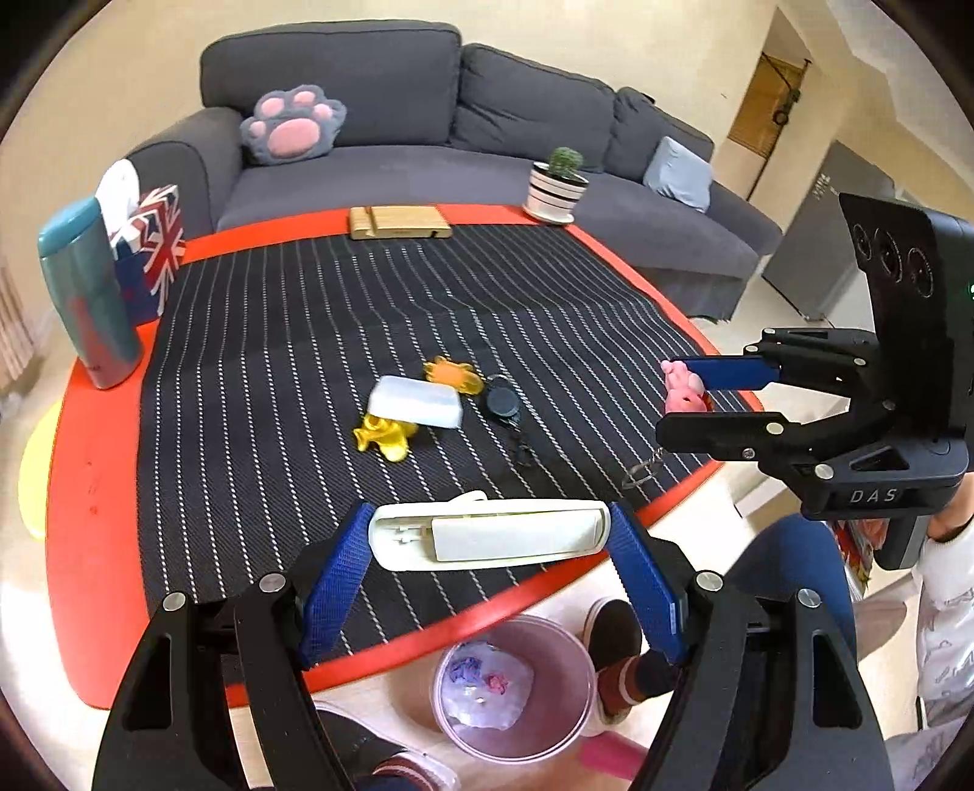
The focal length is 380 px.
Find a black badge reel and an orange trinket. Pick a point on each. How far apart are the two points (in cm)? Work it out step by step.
Black badge reel: at (501, 402), depth ≈ 27.2 cm
Orange trinket: at (454, 373), depth ≈ 27.6 cm
Difference across the image ≈ 4.1 cm
Depth difference = 27.6 - 27.2 = 0.4 cm
Straight-line distance = √(difference across the image² + depth difference²) = √(4.1² + 0.4²) = 4.1 cm
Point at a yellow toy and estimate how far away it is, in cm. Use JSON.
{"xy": [384, 435], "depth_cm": 22.4}
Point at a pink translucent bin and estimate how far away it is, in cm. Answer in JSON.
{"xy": [514, 688], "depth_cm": 49.2}
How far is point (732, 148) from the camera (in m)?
2.038
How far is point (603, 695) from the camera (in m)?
0.462
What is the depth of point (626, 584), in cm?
9.1
